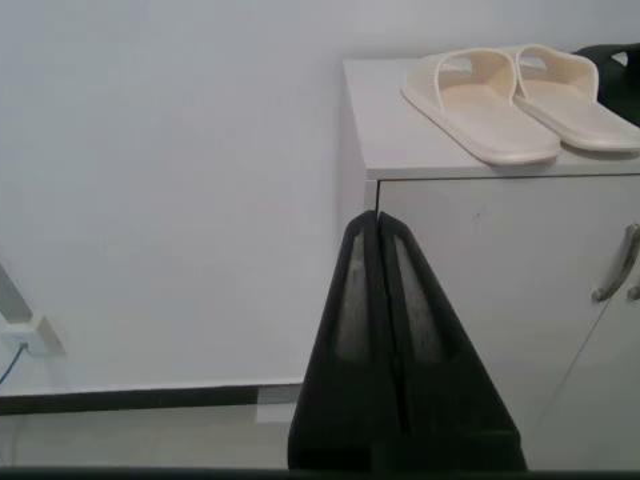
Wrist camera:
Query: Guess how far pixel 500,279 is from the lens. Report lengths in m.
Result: Looks like 0.354 meters.
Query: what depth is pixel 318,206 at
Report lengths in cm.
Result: 59.8 centimeters or so.
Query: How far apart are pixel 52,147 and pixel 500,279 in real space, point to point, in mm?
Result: Close to 526 millimeters.
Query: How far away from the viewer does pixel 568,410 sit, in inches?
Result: The depth is 20.0 inches.
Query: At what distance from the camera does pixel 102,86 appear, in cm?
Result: It's about 49.6 centimeters away.
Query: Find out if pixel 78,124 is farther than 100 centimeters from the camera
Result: nope
